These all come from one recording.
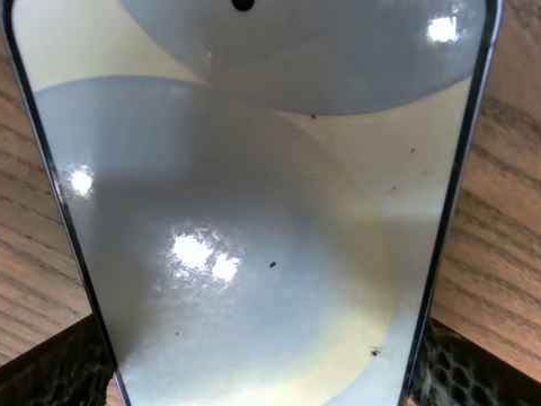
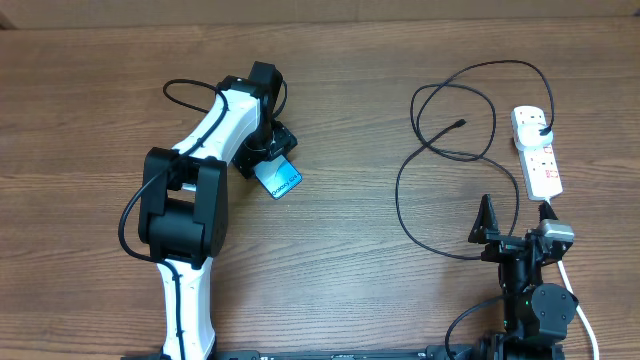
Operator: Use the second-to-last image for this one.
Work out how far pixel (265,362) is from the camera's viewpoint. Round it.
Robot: approx. 9 cm
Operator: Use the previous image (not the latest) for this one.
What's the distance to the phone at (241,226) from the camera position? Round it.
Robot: approx. 7 cm
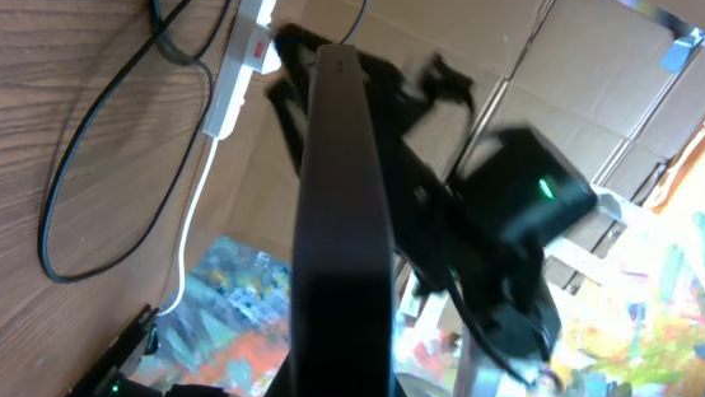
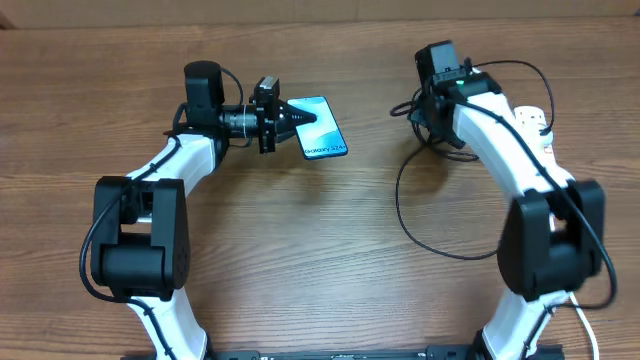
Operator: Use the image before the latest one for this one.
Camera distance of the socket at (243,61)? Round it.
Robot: approx. 48 cm
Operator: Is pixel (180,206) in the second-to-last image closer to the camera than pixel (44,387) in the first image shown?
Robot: no
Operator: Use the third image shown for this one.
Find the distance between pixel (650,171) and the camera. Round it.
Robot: approx. 96 cm
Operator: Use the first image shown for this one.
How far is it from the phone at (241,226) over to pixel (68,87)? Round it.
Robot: approx. 4 cm
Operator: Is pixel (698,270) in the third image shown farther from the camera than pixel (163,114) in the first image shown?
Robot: yes
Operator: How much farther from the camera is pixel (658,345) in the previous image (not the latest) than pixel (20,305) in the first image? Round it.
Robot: 103 cm
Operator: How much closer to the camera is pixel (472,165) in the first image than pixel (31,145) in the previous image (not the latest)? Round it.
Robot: 16 cm
